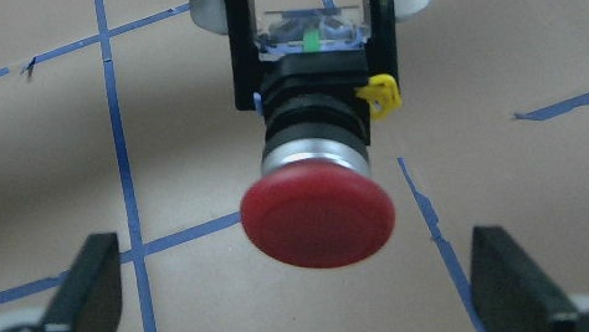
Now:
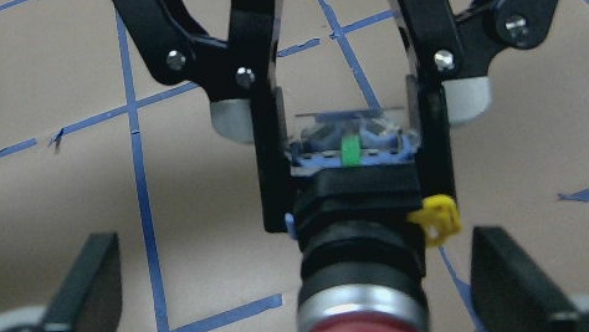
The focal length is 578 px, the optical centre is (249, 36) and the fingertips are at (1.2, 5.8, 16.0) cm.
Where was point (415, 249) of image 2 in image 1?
[361, 117]
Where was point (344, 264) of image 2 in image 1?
[301, 124]
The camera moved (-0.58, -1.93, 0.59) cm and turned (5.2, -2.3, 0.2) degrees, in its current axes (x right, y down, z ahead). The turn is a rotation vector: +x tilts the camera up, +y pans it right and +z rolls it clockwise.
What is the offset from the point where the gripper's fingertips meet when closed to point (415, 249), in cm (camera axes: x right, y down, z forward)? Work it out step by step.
Same point in image 1: (361, 117)
Lens distortion: small
Without the rotation = (361, 117) rotated by (-5.2, 2.3, -0.2) degrees = (388, 172)
Parallax in y = 172 - 249 = -77 px
Pixels from centre = 172 - 36 = 136 px
Depth = (focal length * move down - pixels from centre * move ahead) / parallax = (578 * (-1.93) - 136 * 0.59) / (-77) = (-1115.54 - 80.24) / (-77) = -1195.78 / (-77) = 15.5 cm
Right of the camera = (x - centre x) * depth / focal length = (415 - 249) * 15.5 / 578 = 4.5 cm
Down from the camera = (y - centre y) * depth / focal length = (249 - 36) * 15.5 / 578 = 5.7 cm
From the fingertips = (right, down, depth) - fingertips = (4.5, 5.7, 15.5) - (1.2, 5.8, 16.0) = (3.3, -0.1, -0.5) cm
Would the fingertips close on that exact spot? maybe
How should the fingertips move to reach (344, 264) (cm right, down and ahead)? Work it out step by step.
Same point in image 1: (301, 124)
Lens distortion: small
Without the rotation = (301, 124) rotated by (-5.2, 2.3, -0.2) degrees = (326, 179)
Parallax in y = 179 - 264 = -85 px
Pixels from centre = 179 - 36 = 143 px
Depth = (focal length * move down - pixels from centre * move ahead) / parallax = (578 * (-1.93) - 143 * 0.59) / (-85) = (-1115.54 - 84.37) / (-85) = -1199.91 / (-85) = 14.1 cm
Right of the camera = (x - centre x) * depth / focal length = (344 - 249) * 14.1 / 578 = 2.3 cm
Down from the camera = (y - centre y) * depth / focal length = (264 - 36) * 14.1 / 578 = 5.6 cm
From the fingertips = (right, down, depth) - fingertips = (2.3, 5.6, 14.1) - (1.2, 5.8, 16.0) = (1.1, -0.2, -1.9) cm
Would the fingertips close on that exact spot? yes
